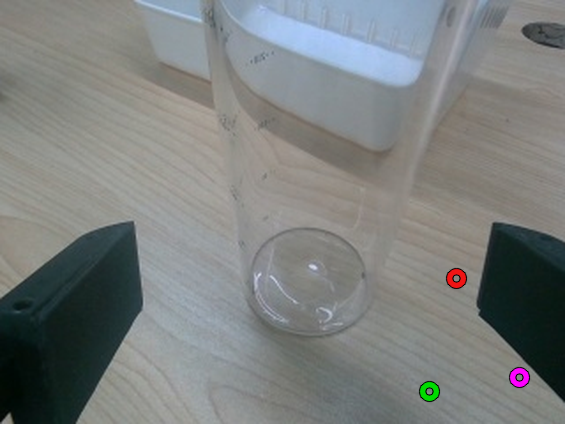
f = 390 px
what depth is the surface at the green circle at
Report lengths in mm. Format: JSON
{"result_mm": 142}
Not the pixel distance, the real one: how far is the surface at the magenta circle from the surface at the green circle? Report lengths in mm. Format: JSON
{"result_mm": 35}
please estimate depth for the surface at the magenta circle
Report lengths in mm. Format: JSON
{"result_mm": 146}
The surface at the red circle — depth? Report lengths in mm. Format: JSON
{"result_mm": 174}
